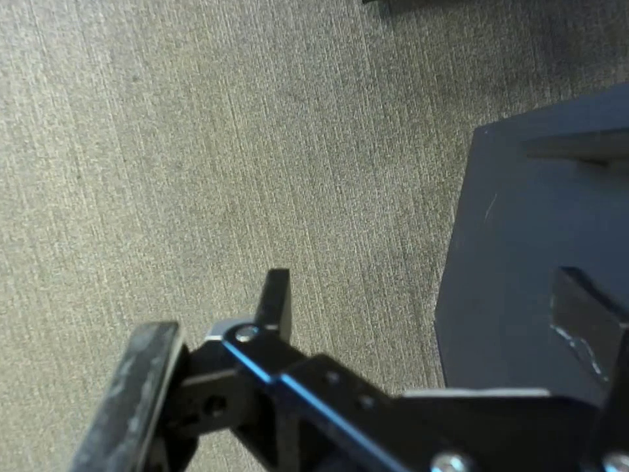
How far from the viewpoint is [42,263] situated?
3.453 feet

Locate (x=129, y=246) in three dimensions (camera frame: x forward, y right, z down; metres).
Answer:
(1.007, -0.378, 0.021)

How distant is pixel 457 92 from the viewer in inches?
32.16

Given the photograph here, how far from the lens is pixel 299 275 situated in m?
0.941

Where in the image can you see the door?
(522, 262)

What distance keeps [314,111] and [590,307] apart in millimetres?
787

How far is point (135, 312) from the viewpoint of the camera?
1.032 metres

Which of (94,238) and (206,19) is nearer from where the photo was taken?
(206,19)

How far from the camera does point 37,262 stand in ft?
3.460

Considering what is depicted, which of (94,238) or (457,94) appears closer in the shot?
(457,94)

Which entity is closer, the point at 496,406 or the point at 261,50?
the point at 496,406

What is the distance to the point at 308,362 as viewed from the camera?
9.9cm

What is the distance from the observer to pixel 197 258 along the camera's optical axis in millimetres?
981

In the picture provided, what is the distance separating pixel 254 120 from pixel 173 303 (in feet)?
1.354

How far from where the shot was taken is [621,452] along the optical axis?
0.229 ft

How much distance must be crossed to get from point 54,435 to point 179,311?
44.8cm

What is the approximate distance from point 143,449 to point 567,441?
74mm

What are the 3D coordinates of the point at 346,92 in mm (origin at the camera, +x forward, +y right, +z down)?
(859, 59, -257)
